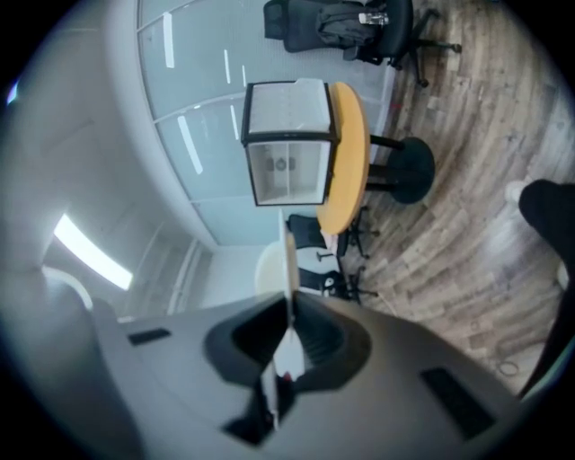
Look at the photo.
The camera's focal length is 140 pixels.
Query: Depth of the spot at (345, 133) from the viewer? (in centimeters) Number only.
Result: 50.7
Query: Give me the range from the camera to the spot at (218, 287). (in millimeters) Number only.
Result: 2123
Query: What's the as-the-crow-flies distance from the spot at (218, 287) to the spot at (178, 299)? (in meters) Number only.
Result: 0.709
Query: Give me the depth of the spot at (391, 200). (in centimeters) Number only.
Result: 110.5
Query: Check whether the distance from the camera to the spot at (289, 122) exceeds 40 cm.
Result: yes
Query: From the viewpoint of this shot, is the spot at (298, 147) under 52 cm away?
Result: no
